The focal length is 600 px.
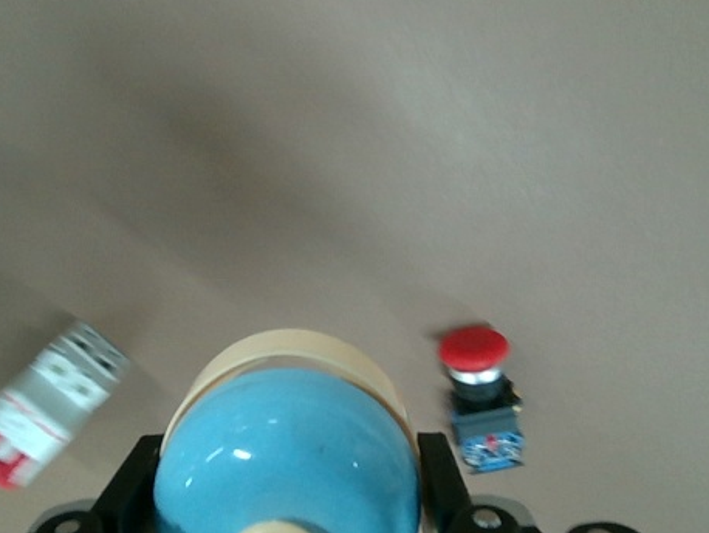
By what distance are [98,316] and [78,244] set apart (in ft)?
0.147

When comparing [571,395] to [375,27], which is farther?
[571,395]

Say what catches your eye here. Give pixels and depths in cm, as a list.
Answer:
- blue bell [287,477]: 11.4 cm

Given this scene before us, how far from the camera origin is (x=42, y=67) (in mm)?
303

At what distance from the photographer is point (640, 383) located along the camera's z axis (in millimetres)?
362

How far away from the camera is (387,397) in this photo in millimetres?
138

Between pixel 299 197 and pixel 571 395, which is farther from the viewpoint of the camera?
pixel 571 395

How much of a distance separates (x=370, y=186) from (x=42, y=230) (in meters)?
0.186

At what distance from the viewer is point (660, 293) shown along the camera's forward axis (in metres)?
0.346

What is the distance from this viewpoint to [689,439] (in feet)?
1.227

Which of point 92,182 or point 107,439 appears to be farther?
point 107,439

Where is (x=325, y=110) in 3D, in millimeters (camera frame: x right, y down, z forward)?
(-15, -82, 313)

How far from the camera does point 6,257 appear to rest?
1.097 feet

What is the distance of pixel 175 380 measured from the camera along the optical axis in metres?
0.359

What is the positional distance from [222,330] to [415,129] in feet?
0.522

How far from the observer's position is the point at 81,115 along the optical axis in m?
0.311

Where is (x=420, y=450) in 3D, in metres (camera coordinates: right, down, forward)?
(0.016, 0.044, 0.147)

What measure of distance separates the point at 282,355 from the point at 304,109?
0.658ft
